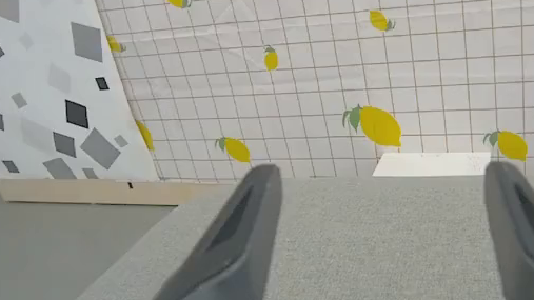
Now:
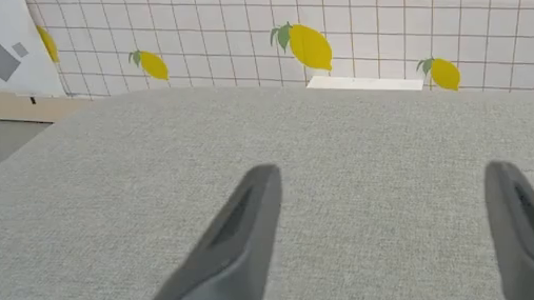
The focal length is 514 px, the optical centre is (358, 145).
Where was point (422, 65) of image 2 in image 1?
[489, 138]
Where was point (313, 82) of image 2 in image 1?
[383, 159]
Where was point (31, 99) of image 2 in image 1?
[128, 184]
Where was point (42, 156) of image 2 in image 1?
[159, 250]
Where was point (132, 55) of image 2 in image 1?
[218, 141]
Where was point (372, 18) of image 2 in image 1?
[437, 96]
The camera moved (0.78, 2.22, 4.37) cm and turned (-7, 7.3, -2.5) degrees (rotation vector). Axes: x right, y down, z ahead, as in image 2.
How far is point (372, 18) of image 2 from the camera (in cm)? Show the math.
Same point in image 1: (437, 96)
Lens distortion: small
Without the rotation = (437, 96) rotated by (7, -7.3, 2.5) degrees = (375, 35)
Parallax in y = 35 - 18 = 17 px
Pixels from centre = 35 - 145 = -110 px
Depth = (focal length * move down - pixels from centre * move ahead) / parallax = (514 * 2.22 - (-110) * 4.37) / 17 = (1141.08 - (-480.7)) / 17 = 1621.78 / 17 = 95.4 cm
